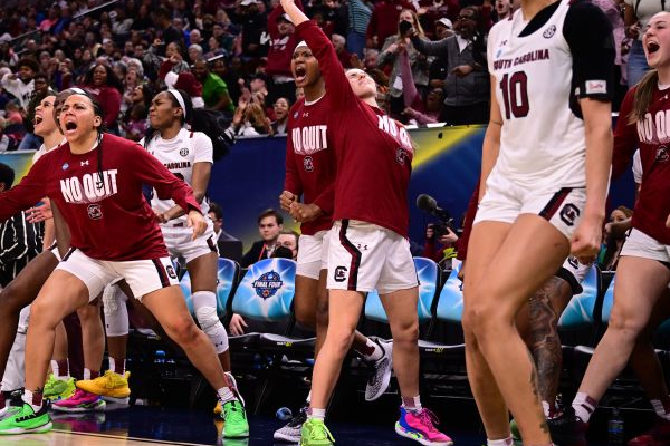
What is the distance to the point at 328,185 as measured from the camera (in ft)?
19.0

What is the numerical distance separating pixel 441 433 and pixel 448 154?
3240mm

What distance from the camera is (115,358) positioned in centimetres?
723

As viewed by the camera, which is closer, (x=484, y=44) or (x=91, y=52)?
(x=484, y=44)

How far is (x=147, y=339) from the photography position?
760 centimetres

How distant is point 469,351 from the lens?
3.98 m

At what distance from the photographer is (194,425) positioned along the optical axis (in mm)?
6382

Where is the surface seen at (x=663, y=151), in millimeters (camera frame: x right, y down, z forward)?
(1559, -342, 5159)

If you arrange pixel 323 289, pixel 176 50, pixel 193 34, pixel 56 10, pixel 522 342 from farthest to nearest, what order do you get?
pixel 56 10
pixel 193 34
pixel 176 50
pixel 323 289
pixel 522 342

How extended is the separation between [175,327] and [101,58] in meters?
10.4

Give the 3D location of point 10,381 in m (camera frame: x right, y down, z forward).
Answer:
(-2.21, 1.08, 7.30)

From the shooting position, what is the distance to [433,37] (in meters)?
11.2

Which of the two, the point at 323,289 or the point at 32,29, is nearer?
the point at 323,289

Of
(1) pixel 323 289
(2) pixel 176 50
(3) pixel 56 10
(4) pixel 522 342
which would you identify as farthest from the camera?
(3) pixel 56 10

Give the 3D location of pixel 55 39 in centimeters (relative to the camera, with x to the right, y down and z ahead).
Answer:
(-505, -332, 1929)

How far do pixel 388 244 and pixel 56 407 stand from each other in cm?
282

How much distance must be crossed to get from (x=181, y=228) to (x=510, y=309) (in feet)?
12.2

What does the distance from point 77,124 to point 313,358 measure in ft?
6.87

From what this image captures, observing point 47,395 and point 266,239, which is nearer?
point 47,395

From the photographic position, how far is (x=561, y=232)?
146 inches

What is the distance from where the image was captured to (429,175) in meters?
8.61

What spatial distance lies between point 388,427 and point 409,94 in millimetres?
4157

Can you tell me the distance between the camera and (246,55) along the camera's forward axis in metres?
13.8
